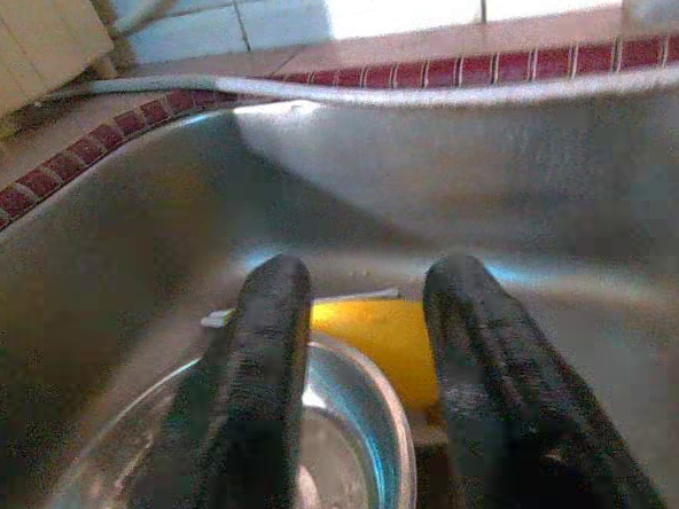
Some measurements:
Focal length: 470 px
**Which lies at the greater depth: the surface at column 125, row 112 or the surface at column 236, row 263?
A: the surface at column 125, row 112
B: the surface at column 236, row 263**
B

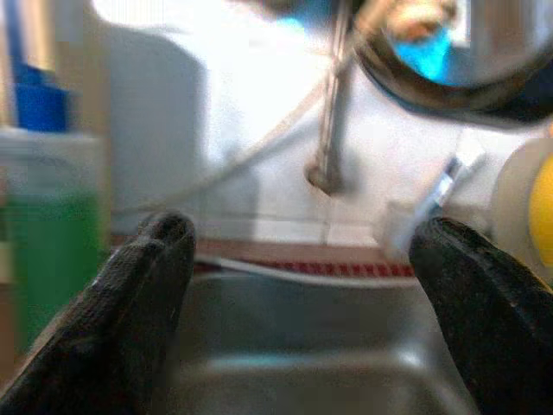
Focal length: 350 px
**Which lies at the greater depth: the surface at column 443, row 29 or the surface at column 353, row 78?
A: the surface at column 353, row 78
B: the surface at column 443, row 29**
A

